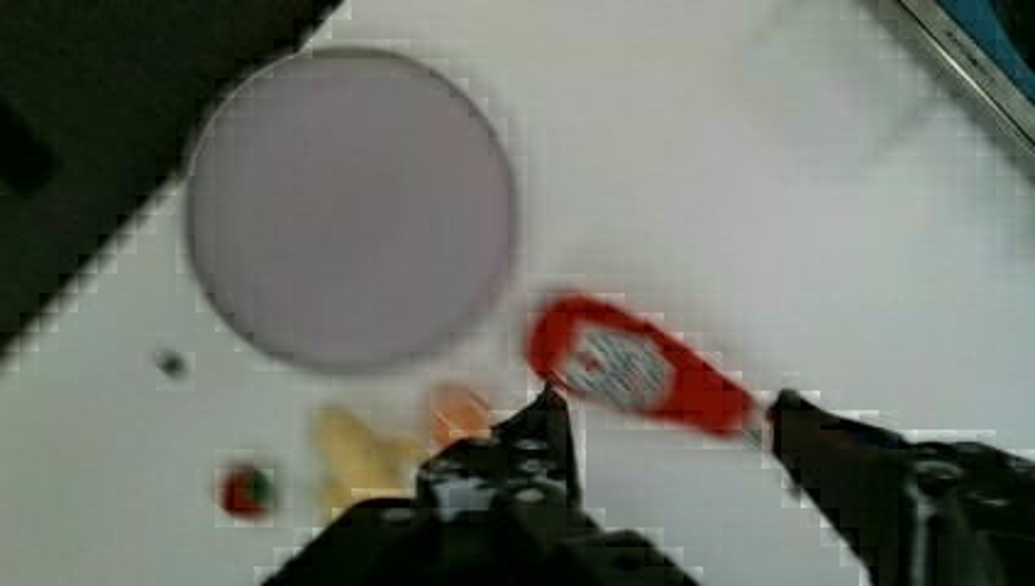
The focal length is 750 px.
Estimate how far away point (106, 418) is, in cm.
54.2
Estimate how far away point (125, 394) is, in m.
0.542
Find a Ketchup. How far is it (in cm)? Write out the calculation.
Pixel: (640, 372)
Endpoints: (532, 321), (758, 425)
Size in the image = √((758 - 532)² + (425 - 321)²) = 249 px
True size ≈ 18.1 cm
Depth = focal length × true size / size in the image = 750 × 18.1 / 249 = 54.5 cm
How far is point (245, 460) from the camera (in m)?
0.549
